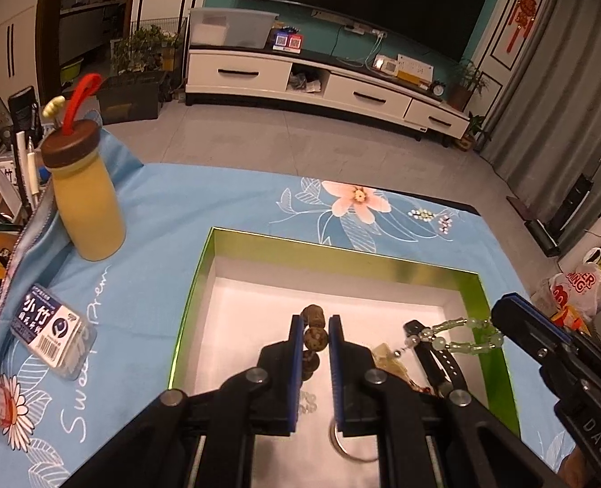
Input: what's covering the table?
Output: it's covered with a light blue cloth that has flowers and leaves printed on it.
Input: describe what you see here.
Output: a black gripper is reaching over a white tray with a green rim that holds a few bracelets and other small items. the tray sits on a blue floral cloth, next to a yellowish bottle with a brown lid and a small clear pack with a barcode. behind it there's a living room with a long white cabinet and some plants.
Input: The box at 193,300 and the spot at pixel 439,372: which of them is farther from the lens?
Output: the spot at pixel 439,372
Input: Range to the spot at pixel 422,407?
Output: 0.065 meters
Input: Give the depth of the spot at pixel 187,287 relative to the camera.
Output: 0.254 meters
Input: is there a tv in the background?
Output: yes, there's a big dark screen on the far wall above the cabinet.
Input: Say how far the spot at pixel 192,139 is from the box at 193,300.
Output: 1.283 meters
